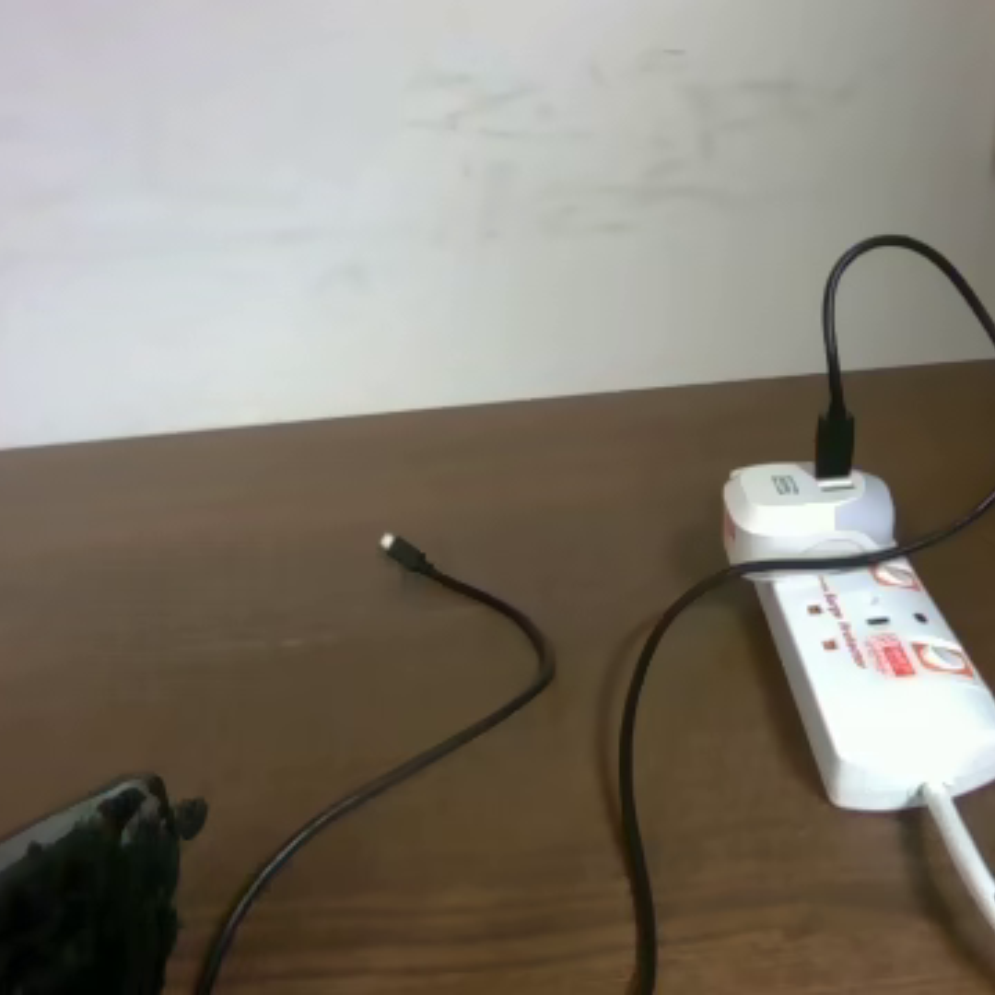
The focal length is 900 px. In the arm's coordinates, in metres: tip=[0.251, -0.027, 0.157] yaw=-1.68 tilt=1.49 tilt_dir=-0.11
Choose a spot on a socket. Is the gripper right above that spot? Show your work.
Socket: at (874, 673)
Where the gripper would land: below the picture
Error right in the picture ≈ 0.084 m
Error up in the picture ≈ 0.185 m
Picture right, in the arm's axes = (cos(yaw), sin(yaw)) = (cos(-1.68), sin(-1.68)) = (-0.109, -0.994)
Picture up, in the arm's axes = (-sin(yaw), cos(yaw)) = (0.994, -0.109)
Move = error right × picture right + error up × picture up = 0.084 × (-0.109, -0.994) + 0.185 × (0.994, -0.109) = (0.175, -0.104) m
Target = tip + move = (0.251, -0.027) + (0.175, -0.104) = (0.426, -0.131) m
Length of the move = √(0.175² + (-0.104)²) = 0.204 m
Lined up (within 0.02 m)? 0.204 ≥ 0.02, so no
